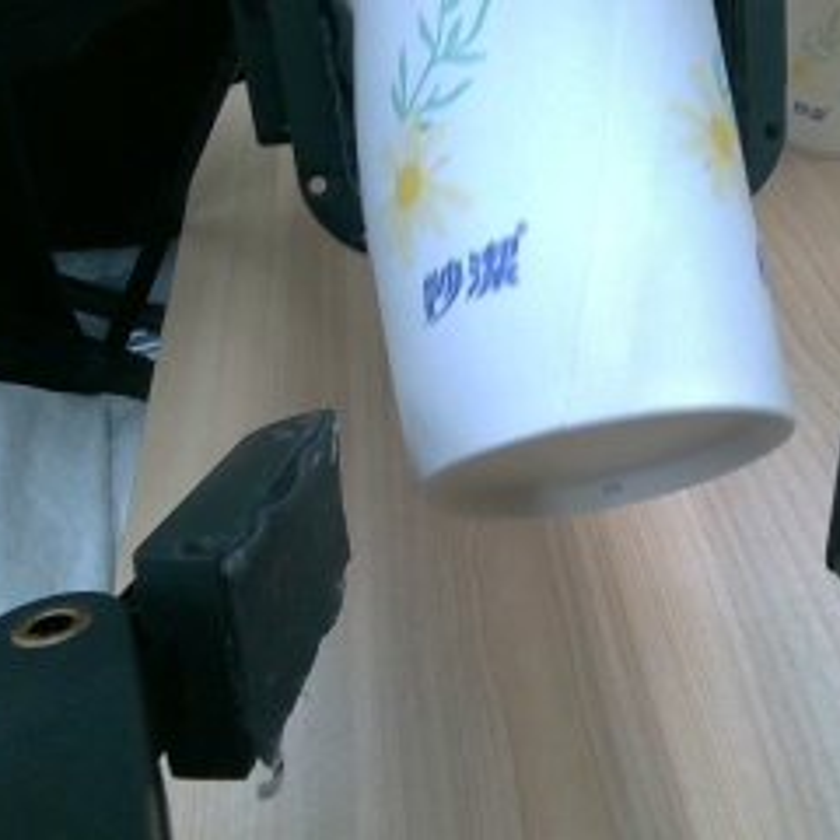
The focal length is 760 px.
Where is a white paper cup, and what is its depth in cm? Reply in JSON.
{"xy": [568, 253], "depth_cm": 8.9}
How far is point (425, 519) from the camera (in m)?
0.233
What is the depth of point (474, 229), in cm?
9.2
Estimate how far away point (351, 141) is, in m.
0.117
